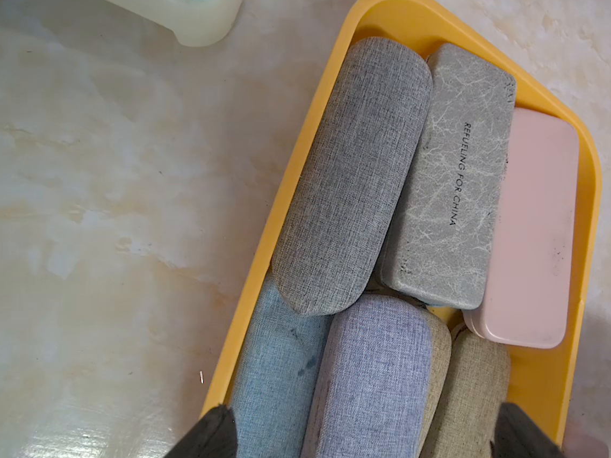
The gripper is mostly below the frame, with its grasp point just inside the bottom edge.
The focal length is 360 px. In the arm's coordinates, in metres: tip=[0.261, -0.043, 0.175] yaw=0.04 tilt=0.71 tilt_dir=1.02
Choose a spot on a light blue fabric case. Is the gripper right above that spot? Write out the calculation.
Light blue fabric case: at (278, 366)
Spot straight below the gripper: (263, 342)
Error right in the picture ≈ 0.010 m
Error up in the picture ≈ -0.012 m
Picture right, in the arm's axes = (cos(yaw), sin(yaw)) = (cos(0.04), sin(0.04)) = (0.999, 0.040)
Picture up, in the arm's axes = (-sin(yaw), cos(yaw)) = (-0.040, 0.999)
Move = error right * picture right + error up * picture up = 0.010 * (0.999, 0.040) + (-0.012) * (-0.040, 0.999) = (0.010, -0.012) m
Goal = tip + move = (0.261, -0.043) + (0.010, -0.012) = (0.271, -0.055) m
Length of the move = sqrt(0.010^2 + (-0.012)^2) = 0.016 m
Lined up (within 0.02 m)? 0.016 < 0.02, so yes
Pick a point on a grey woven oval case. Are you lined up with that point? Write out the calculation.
Grey woven oval case: at (367, 136)
Spot straight below the gripper: (263, 342)
Error right in the picture ≈ 0.047 m
Error up in the picture ≈ 0.109 m
Picture right, in the arm's axes = (cos(yaw), sin(yaw)) = (cos(0.04), sin(0.04)) = (0.999, 0.040)
Picture up, in the arm's axes = (-sin(yaw), cos(yaw)) = (-0.040, 0.999)
Move = error right * picture right + error up * picture up = 0.047 * (0.999, 0.040) + 0.109 * (-0.040, 0.999) = (0.043, 0.111) m
Goal = tip + move = (0.261, -0.043) + (0.043, 0.111) = (0.304, 0.068) m
Length of the move = sqrt(0.043^2 + 0.111^2) = 0.119 m
Lined up (within 0.02 m)? 0.119 >= 0.02, so no
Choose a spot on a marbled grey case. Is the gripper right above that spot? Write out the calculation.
Marbled grey case: at (436, 252)
Spot straight below the gripper: (263, 342)
Error right in the picture ≈ 0.097 m
Error up in the picture ≈ 0.049 m
Picture right, in the arm's axes = (cos(yaw), sin(yaw)) = (cos(0.04), sin(0.04)) = (0.999, 0.040)
Picture up, in the arm's axes = (-sin(yaw), cos(yaw)) = (-0.040, 0.999)
Move = error right * picture right + error up * picture up = 0.097 * (0.999, 0.040) + 0.049 * (-0.040, 0.999) = (0.095, 0.053) m
Goal = tip + move = (0.261, -0.043) + (0.095, 0.053) = (0.356, 0.010) m
Length of the move = sqrt(0.095^2 + 0.053^2) = 0.109 m
Lined up (within 0.02 m)? 0.109 >= 0.02, so no
